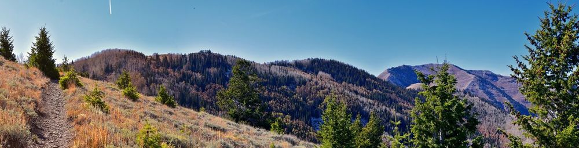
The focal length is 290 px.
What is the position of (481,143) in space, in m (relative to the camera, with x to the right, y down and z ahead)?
(7.76, 2.81, 11.90)

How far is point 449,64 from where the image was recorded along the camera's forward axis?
12.7 metres

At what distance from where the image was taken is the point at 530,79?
11602 millimetres

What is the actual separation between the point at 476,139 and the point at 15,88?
19541 millimetres

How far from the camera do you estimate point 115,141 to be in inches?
327

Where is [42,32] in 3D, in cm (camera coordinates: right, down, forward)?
(-2078, -346, 2477)

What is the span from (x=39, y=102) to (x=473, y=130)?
17881 millimetres

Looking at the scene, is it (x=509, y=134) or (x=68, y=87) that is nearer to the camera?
(x=509, y=134)

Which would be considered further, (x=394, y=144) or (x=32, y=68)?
(x=32, y=68)

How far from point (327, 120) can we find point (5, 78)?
85.2 feet

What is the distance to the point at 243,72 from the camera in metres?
36.3

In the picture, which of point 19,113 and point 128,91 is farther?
point 128,91

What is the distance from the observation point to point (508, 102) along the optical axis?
39.1ft

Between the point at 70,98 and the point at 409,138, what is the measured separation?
16123 millimetres

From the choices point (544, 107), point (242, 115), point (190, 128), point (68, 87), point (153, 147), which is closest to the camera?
point (153, 147)

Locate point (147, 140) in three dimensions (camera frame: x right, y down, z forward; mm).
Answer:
(-3872, 1821, 8047)

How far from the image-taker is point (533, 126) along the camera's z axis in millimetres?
11289

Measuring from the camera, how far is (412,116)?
41.3 feet

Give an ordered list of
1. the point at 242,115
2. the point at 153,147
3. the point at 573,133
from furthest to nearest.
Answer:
the point at 242,115 > the point at 573,133 > the point at 153,147

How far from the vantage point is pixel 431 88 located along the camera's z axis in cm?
1270

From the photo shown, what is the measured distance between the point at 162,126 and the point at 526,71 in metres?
15.4

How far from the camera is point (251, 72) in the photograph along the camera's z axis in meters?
37.2

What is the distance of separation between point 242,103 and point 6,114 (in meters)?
28.1
